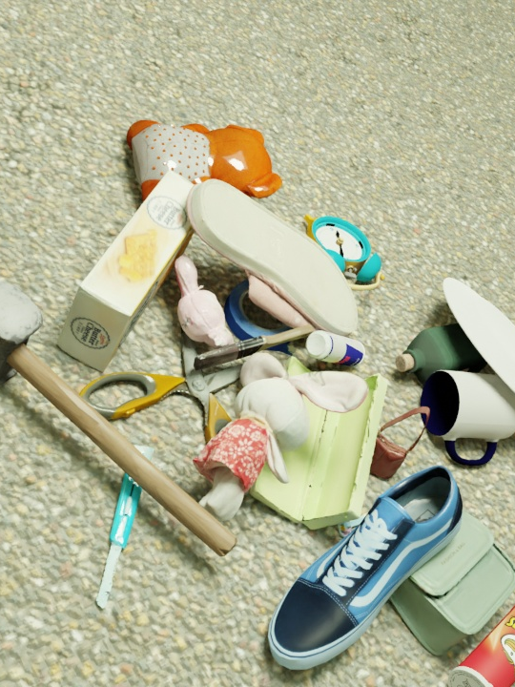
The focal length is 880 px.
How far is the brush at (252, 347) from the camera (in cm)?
94.7
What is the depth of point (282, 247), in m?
0.964
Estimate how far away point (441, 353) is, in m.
1.060
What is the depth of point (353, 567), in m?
0.783
